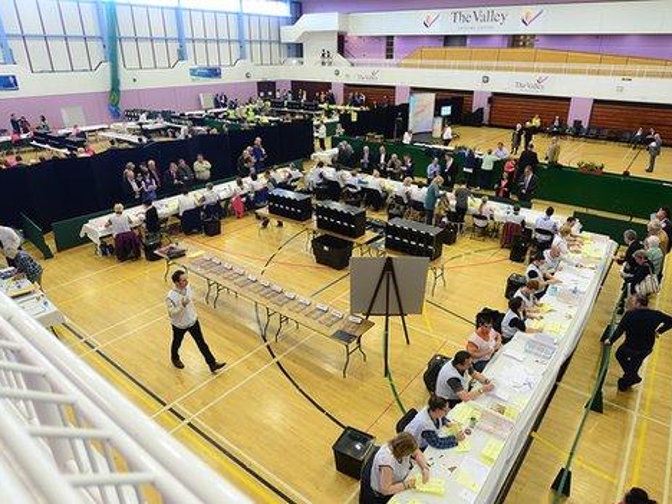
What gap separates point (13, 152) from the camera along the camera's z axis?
25464 millimetres

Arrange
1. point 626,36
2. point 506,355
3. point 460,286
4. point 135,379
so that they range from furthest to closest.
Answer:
1. point 626,36
2. point 460,286
3. point 135,379
4. point 506,355

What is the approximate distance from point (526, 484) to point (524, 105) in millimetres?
29883

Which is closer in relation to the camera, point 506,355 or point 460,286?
point 506,355

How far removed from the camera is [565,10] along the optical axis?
28.3 meters

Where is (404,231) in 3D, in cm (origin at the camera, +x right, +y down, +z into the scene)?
(175, -51, 1173)

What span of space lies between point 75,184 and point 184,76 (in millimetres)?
23811

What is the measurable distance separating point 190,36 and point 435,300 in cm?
3520

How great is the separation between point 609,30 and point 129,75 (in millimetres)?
31245

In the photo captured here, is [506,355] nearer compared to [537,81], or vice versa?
[506,355]

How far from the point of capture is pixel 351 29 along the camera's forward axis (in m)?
38.9

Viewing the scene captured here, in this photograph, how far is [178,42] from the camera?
3679 centimetres

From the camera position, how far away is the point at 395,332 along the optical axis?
31.9 feet

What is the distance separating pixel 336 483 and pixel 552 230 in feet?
28.7

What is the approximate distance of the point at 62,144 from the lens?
2360 cm

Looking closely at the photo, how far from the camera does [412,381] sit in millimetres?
8244

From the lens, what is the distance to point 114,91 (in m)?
31.5

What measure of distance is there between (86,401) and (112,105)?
1385 inches

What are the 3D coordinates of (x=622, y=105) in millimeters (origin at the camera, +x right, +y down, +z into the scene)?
(17089, -8727, 27091)

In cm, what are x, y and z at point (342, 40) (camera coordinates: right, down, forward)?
(61, -1903, 4156)

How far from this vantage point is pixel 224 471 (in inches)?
257

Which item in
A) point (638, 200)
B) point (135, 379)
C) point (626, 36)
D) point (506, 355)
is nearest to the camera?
point (506, 355)

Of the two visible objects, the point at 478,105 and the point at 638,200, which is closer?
the point at 638,200
